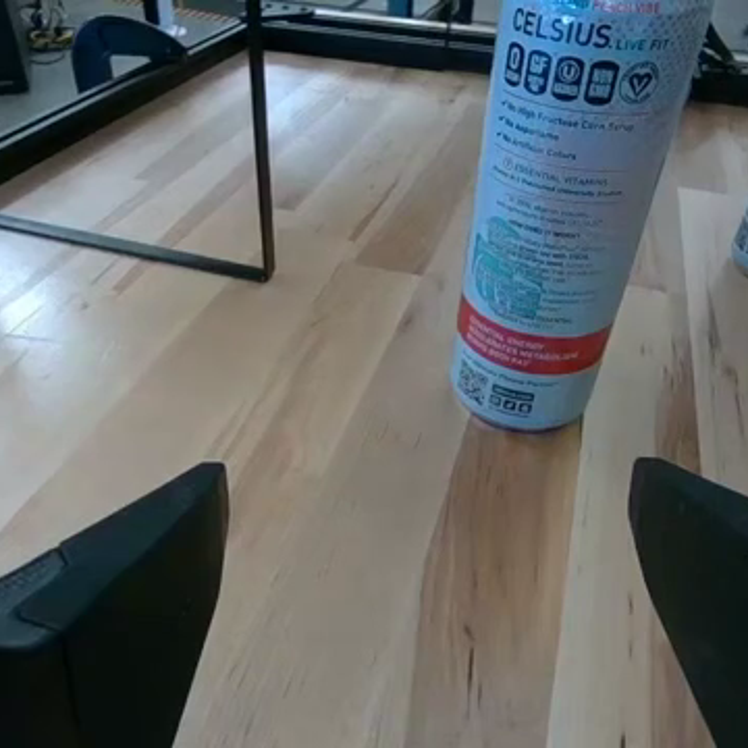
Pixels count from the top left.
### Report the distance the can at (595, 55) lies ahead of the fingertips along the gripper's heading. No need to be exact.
~9 cm

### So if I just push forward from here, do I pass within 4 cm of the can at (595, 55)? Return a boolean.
False

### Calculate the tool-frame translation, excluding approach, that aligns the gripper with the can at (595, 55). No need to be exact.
Right by 5 cm, then up by 8 cm

